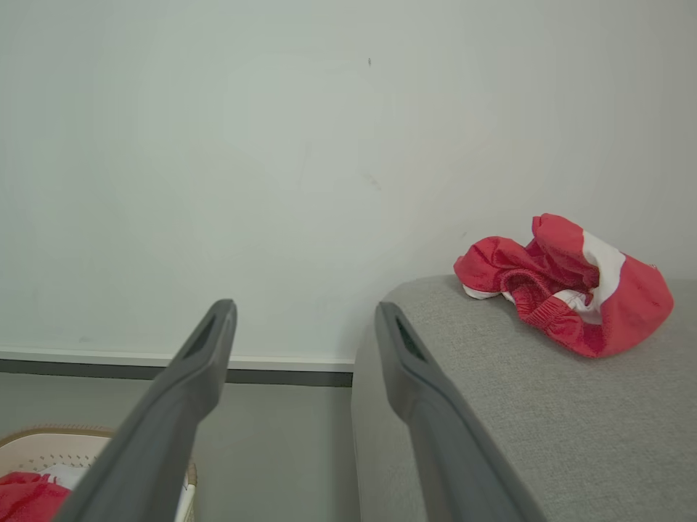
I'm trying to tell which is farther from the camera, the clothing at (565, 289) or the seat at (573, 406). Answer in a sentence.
Ranking the clothing at (565, 289) and the seat at (573, 406) by depth, the farther comes out as the clothing.

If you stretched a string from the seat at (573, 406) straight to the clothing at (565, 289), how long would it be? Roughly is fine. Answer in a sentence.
Between the seat at (573, 406) and the clothing at (565, 289), the distance is 12 cm.

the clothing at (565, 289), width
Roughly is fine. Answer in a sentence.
The width across the clothing at (565, 289) works out to 9 cm.

